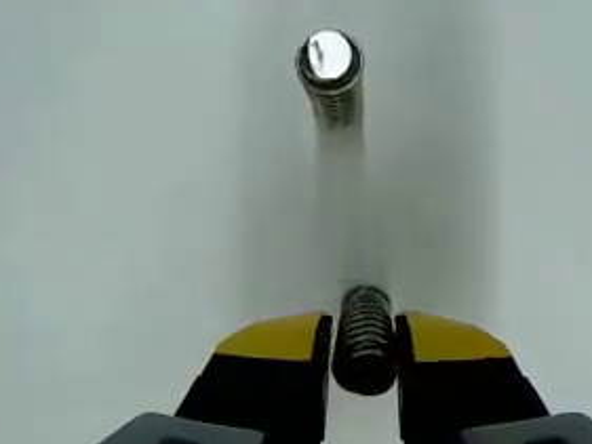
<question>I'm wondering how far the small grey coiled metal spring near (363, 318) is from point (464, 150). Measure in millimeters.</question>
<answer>67 mm</answer>
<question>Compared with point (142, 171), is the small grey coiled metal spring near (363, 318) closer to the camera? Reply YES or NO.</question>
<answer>YES</answer>
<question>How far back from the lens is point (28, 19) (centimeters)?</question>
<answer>16.3 cm</answer>
